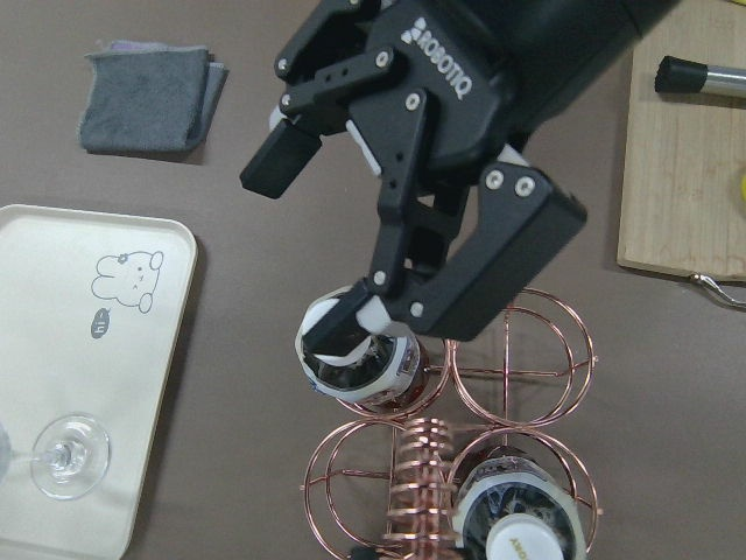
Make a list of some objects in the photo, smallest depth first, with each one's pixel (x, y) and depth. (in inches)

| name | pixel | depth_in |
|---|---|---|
| copper wire rack | [497, 442] | 17.2 |
| clear wine glass | [71, 455] | 18.1 |
| wooden cutting board | [683, 209] | 18.8 |
| black silver muddler | [675, 75] | 19.1 |
| white tray | [92, 303] | 19.8 |
| gray cloth | [145, 97] | 21.8 |

